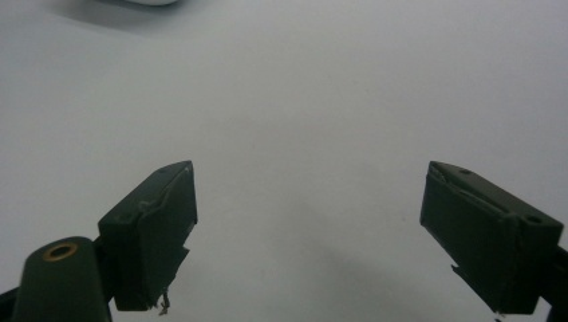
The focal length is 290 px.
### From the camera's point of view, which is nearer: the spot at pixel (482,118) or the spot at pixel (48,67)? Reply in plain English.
Closer: the spot at pixel (482,118)

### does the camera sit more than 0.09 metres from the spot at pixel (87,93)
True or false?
True.

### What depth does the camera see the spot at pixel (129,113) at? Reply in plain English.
The depth is 0.185 metres.

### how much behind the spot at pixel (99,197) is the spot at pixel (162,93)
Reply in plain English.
Around 0.045 metres deeper.

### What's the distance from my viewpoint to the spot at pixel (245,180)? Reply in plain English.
0.157 metres.

